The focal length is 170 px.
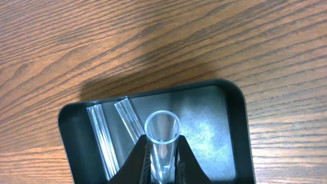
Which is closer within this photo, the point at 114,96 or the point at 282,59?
the point at 282,59

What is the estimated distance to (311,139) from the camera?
16.6cm

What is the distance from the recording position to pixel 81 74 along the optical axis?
215 millimetres

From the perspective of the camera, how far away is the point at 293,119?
16.7cm

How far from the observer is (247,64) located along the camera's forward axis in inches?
6.69

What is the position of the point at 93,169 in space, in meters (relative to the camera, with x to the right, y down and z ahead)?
(-0.085, 0.094, 0.205)

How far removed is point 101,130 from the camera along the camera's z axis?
0.695 feet

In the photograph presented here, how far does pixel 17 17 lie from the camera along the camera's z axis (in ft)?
0.74

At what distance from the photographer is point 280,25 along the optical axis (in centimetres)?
15.9

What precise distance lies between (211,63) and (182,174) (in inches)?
5.45

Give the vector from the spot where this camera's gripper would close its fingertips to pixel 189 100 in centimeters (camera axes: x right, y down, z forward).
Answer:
(3.0, -2.3, 8.6)

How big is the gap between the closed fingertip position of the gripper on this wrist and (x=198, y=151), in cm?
10.8

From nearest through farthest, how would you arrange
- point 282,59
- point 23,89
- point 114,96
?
1. point 282,59
2. point 114,96
3. point 23,89

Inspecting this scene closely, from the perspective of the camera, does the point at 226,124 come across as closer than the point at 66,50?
Yes

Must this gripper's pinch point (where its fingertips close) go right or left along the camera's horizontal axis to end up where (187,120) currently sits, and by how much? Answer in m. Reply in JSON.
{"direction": "right", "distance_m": 0.028}

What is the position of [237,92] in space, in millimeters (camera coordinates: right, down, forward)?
(61, -2, 136)

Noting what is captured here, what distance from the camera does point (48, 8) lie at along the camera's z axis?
0.21 meters

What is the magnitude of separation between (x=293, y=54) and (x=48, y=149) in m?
0.33

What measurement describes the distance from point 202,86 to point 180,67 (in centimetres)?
3.2

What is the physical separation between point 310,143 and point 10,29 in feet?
1.27

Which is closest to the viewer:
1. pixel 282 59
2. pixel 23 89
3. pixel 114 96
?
pixel 282 59

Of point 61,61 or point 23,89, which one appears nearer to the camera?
point 61,61

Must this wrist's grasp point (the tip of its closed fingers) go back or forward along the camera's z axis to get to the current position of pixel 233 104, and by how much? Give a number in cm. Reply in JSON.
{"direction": "forward", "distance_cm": 6.6}

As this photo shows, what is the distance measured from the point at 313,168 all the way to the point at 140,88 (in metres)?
0.20

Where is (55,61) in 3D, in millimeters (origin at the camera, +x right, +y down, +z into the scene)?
(-143, -43, 221)

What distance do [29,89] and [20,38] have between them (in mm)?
70

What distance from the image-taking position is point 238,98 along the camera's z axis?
5.67 inches
